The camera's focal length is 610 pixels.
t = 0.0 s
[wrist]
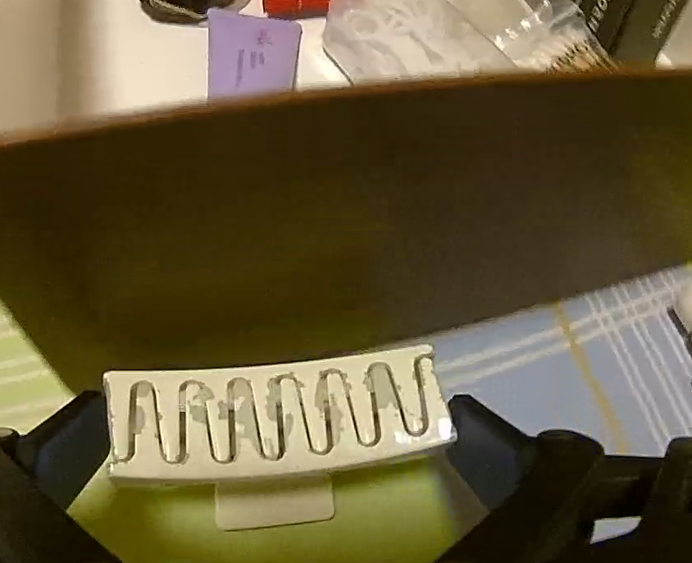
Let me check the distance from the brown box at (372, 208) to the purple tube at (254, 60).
~13.5 cm.
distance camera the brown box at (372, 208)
~12.7 cm.
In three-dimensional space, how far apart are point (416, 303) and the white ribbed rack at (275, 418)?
~6.3 cm.
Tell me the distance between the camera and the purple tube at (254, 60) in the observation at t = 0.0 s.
~23.2 cm.
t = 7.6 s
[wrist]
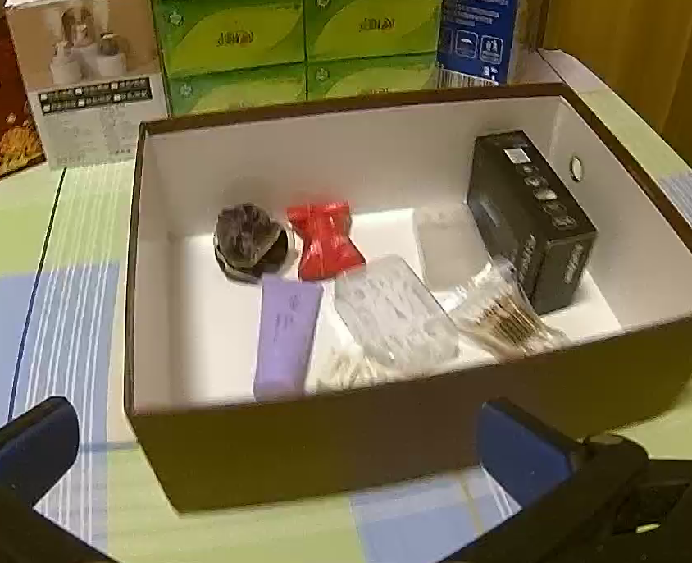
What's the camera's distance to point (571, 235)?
~39.3 cm.
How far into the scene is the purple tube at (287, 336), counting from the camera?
~40.1 cm.
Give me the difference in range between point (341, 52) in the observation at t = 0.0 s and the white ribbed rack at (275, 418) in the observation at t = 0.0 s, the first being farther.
~12.0 cm.
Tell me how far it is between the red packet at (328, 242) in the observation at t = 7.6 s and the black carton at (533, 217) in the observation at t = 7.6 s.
~15.4 cm.
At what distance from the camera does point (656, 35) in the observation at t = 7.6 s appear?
~79.6 cm.
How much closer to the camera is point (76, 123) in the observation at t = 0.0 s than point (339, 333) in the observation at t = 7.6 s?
34.7 cm.
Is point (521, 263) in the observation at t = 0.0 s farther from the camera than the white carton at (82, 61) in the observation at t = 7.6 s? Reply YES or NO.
NO.
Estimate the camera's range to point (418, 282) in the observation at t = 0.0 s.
~16.5 cm.
